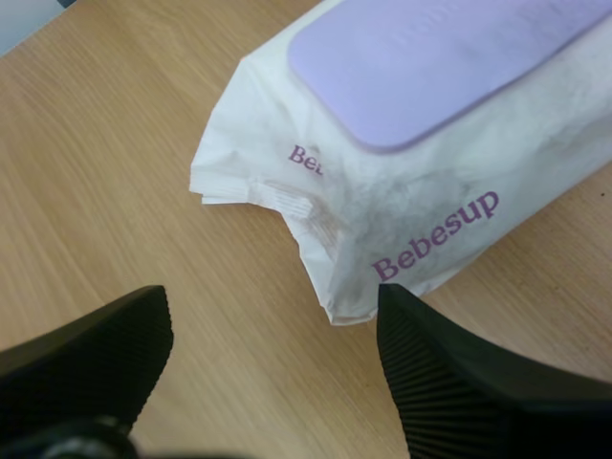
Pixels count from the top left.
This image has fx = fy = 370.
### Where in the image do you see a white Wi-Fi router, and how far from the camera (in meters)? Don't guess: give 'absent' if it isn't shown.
absent

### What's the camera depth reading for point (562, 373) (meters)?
0.062

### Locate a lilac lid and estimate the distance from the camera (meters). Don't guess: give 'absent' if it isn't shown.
(435, 57), 0.118 m

